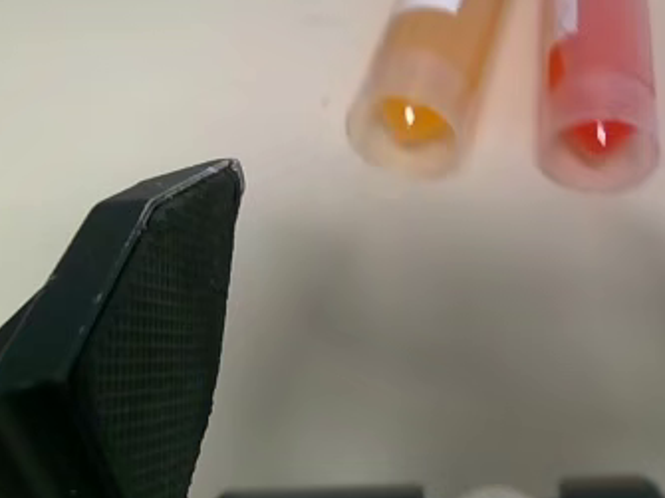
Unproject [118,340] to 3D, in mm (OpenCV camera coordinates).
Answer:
(-18, 8, 71)

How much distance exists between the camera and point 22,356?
6.6 centimetres

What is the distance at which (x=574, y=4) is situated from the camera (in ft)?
0.606

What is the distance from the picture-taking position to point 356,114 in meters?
0.196

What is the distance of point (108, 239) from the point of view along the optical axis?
76 millimetres

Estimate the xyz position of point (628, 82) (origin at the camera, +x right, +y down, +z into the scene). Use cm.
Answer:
(6.7, -3.8, 16.9)

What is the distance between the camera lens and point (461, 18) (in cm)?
18.5

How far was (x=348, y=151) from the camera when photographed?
0.189 meters

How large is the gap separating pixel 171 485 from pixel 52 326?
2.1cm

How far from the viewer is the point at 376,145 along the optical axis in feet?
0.625

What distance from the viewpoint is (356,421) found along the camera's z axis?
14.5cm

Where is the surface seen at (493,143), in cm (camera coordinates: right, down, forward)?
(4.0, -2.6, 19.3)

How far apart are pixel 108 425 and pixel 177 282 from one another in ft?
0.061

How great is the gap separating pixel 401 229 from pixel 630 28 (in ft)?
0.242

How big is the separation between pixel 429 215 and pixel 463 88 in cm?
3.1

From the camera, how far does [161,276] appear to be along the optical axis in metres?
0.080
